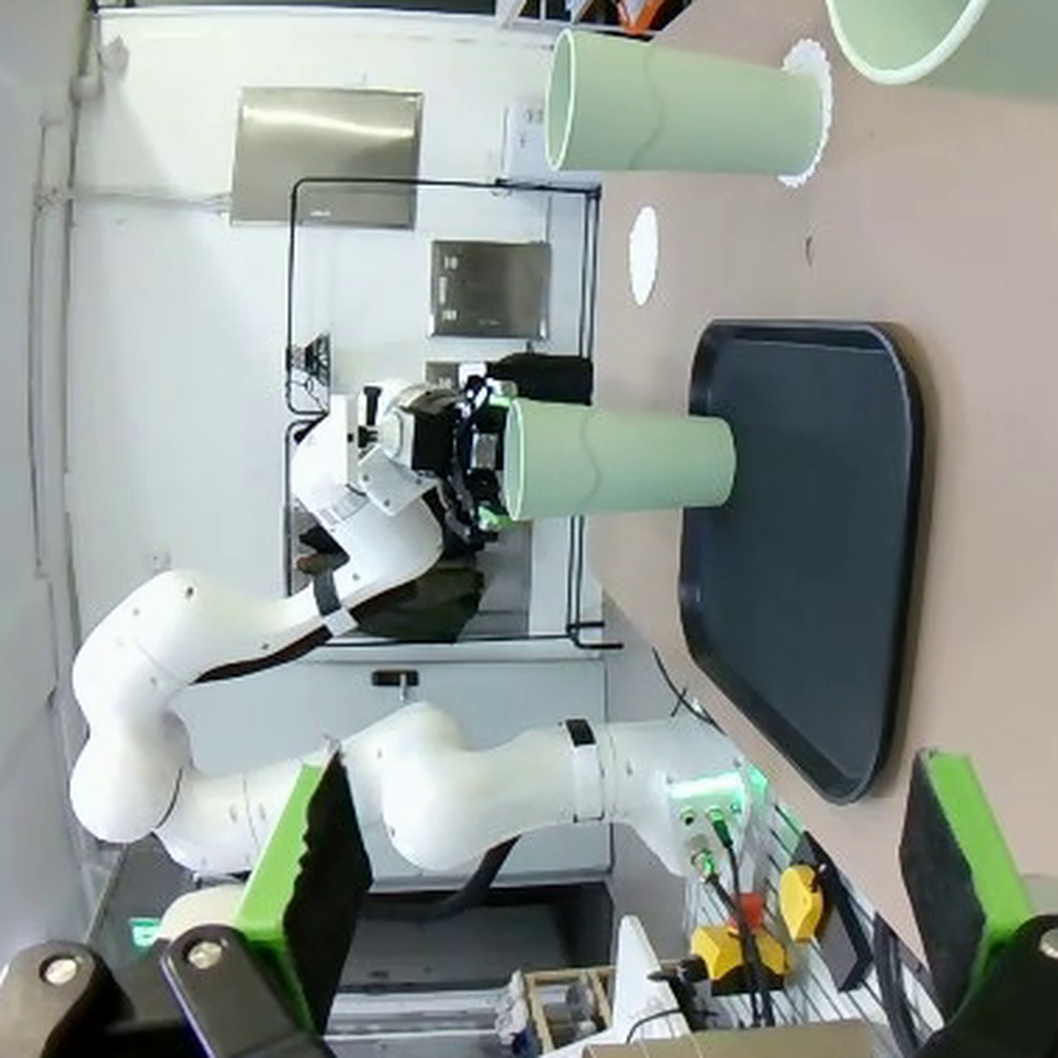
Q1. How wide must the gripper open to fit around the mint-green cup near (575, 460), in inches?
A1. roughly 2.7 inches

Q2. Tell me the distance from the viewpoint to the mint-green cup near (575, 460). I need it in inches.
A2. Maybe 27.1 inches.

